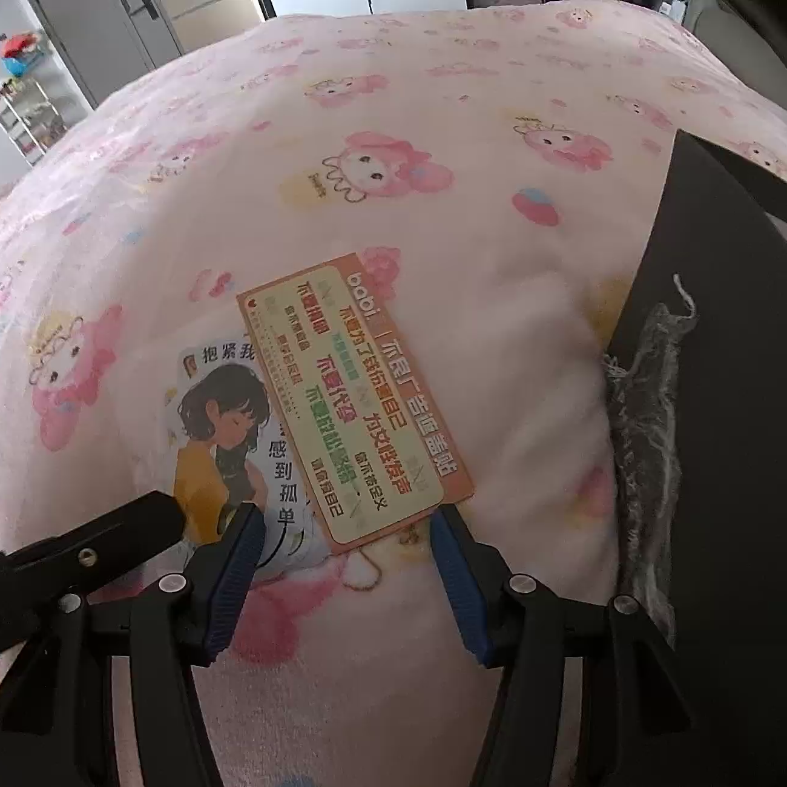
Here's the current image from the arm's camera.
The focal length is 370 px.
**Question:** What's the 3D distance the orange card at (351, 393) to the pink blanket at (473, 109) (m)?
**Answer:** 0.263 meters

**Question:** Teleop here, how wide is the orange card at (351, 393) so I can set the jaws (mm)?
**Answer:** 50 millimeters

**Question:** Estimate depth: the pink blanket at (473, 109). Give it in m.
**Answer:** 0.208 meters

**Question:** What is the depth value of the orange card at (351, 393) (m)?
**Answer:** 0.129 meters

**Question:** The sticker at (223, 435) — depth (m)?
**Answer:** 0.130 meters

